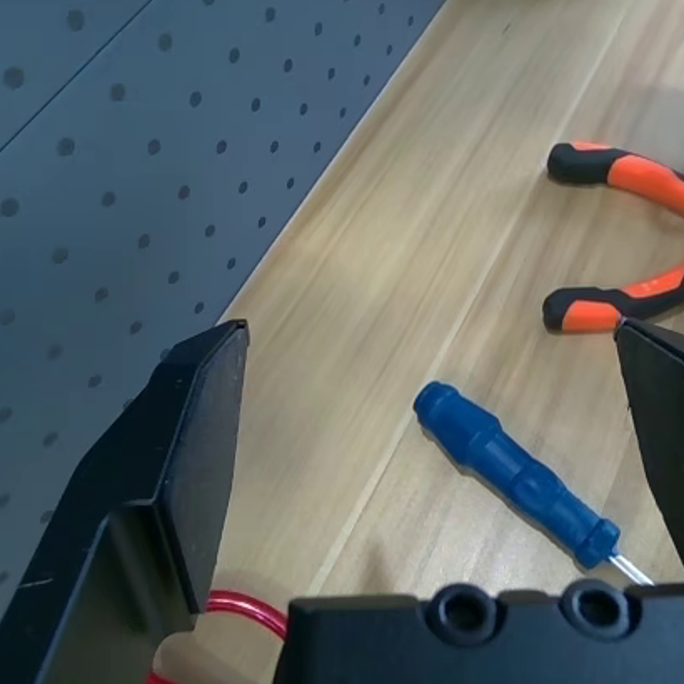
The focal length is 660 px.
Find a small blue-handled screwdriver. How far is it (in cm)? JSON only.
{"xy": [469, 432], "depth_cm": 24.9}
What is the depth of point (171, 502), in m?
0.081
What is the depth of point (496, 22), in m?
0.380
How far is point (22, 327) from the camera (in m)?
0.202
